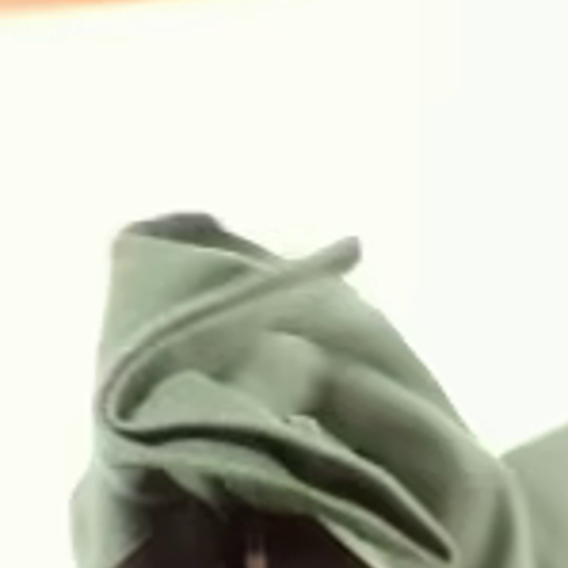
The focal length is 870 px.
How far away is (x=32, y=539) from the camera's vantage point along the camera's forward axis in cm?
44.6

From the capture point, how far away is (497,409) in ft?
1.486

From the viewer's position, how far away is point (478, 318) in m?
0.467

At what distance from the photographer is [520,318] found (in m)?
0.466

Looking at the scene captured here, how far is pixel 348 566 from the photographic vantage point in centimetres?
14.4

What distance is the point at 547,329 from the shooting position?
0.463 meters

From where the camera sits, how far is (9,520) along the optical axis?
17.68 inches

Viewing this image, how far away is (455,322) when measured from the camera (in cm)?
46.7

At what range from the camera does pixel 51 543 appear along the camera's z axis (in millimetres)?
445
